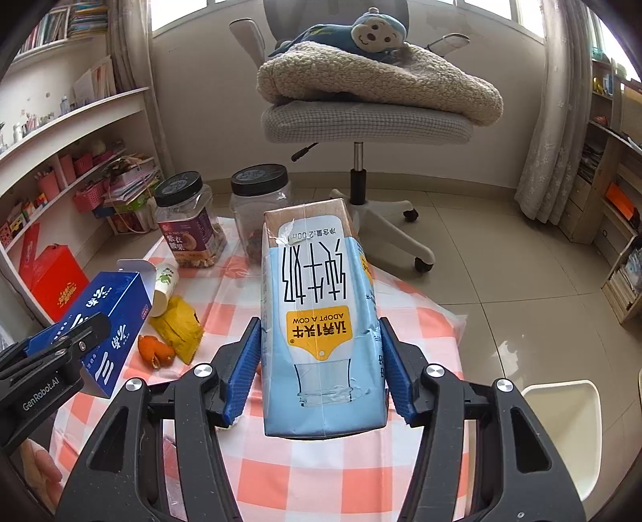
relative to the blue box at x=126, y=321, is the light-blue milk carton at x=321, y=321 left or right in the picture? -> right
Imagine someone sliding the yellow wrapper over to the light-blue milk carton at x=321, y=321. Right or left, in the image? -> right
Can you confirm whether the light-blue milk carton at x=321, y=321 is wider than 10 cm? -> No.
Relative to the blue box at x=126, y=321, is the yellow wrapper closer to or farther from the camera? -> farther
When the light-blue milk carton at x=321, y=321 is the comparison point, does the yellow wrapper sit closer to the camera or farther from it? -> farther
